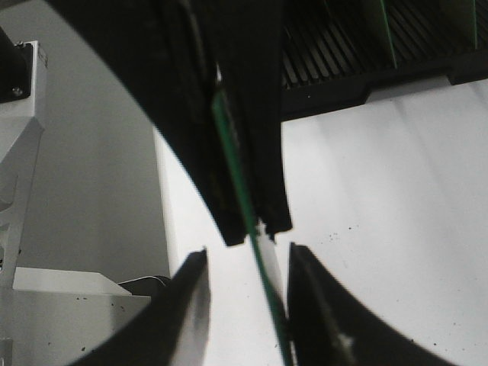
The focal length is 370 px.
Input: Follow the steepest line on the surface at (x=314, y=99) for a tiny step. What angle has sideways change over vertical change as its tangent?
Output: 3 degrees
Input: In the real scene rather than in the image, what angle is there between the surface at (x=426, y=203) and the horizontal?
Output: 0 degrees
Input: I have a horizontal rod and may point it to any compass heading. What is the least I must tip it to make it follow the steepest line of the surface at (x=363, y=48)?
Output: 4 degrees
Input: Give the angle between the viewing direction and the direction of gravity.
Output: 29 degrees
